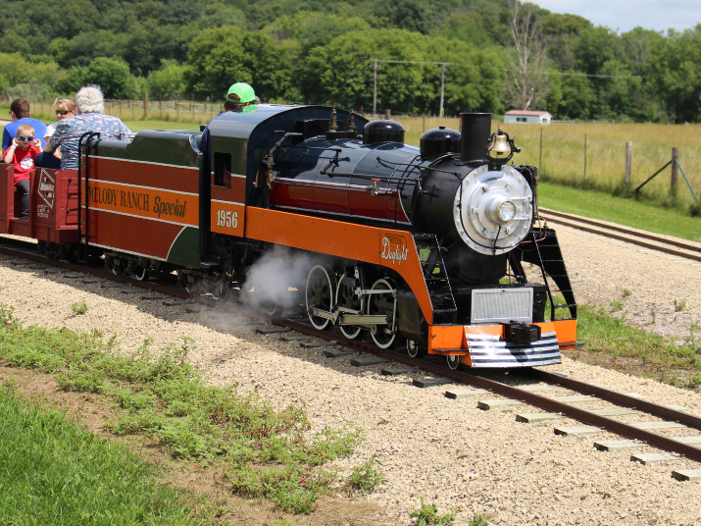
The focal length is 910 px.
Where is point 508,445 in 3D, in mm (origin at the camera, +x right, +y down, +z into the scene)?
(1192, 1373, 6954)

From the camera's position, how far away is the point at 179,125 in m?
43.5

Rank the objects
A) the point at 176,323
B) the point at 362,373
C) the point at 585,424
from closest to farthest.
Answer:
the point at 585,424 → the point at 362,373 → the point at 176,323

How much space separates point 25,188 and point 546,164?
1983cm

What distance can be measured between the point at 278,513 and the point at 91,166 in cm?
904

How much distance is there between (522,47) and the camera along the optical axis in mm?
73774

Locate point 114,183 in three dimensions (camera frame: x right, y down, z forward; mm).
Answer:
(-3406, -1152, 13070)

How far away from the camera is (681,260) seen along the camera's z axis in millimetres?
16664

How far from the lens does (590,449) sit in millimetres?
6945

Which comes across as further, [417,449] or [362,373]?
[362,373]

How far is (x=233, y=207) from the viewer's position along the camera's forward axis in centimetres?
1114

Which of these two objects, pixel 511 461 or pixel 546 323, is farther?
pixel 546 323

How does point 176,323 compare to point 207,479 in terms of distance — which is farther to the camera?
point 176,323

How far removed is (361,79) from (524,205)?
63.4 metres

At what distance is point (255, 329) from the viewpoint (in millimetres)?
10579

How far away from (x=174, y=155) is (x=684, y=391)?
6803 millimetres

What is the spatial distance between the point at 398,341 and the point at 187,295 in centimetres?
346

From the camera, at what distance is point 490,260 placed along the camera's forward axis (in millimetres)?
9409

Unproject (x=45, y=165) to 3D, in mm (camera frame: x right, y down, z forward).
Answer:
(-4792, -1533, 14226)

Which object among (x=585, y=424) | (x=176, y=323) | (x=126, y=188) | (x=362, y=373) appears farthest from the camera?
(x=126, y=188)

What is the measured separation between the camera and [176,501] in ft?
18.8

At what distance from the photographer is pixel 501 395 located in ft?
27.2

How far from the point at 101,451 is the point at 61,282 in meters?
7.10
